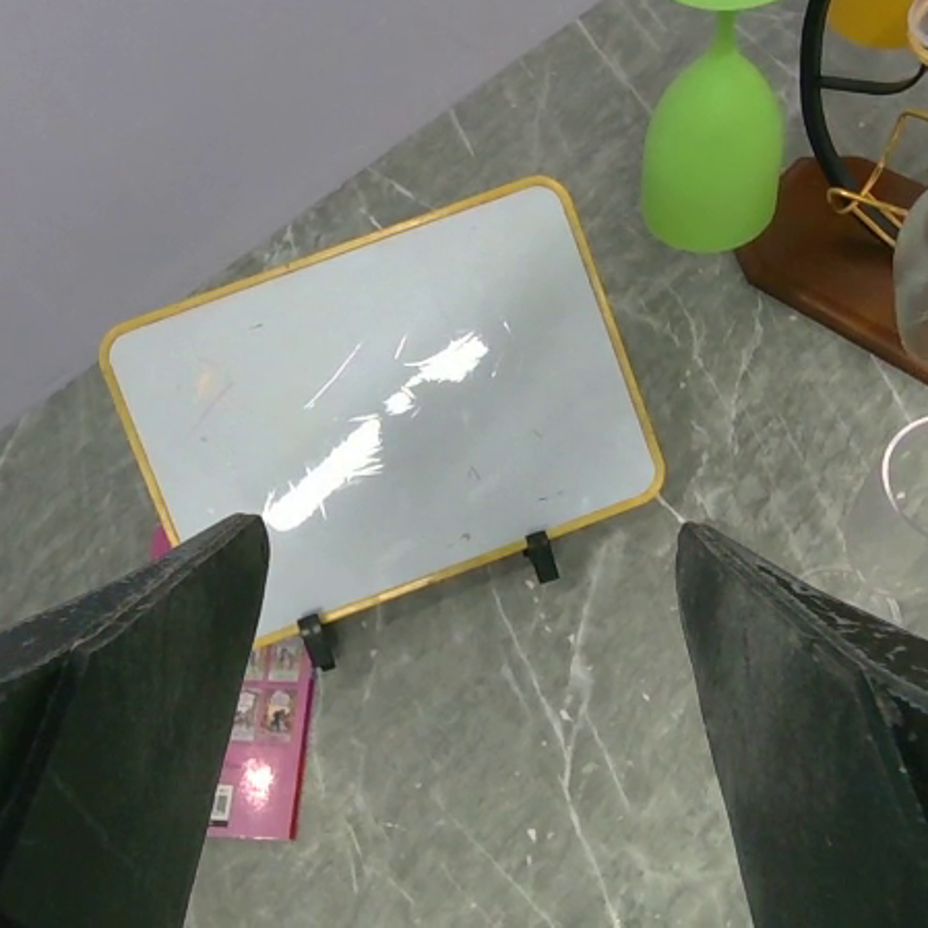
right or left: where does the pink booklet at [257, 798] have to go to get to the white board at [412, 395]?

Right.

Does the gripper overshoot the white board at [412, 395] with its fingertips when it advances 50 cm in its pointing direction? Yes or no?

Yes.

